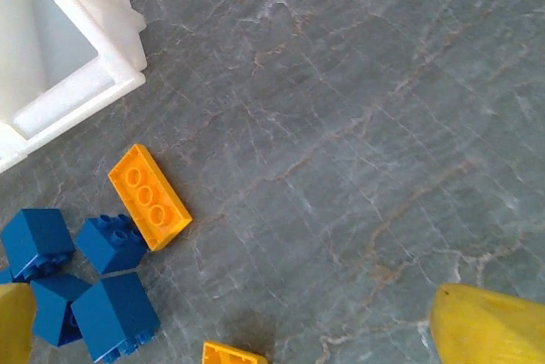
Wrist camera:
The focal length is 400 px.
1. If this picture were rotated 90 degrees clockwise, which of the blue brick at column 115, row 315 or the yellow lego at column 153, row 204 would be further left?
the blue brick
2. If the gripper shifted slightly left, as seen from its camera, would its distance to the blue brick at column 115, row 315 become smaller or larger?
smaller
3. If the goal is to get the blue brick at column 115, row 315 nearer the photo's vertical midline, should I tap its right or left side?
left
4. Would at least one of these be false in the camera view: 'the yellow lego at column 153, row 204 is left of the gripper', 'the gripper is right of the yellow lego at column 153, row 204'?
no
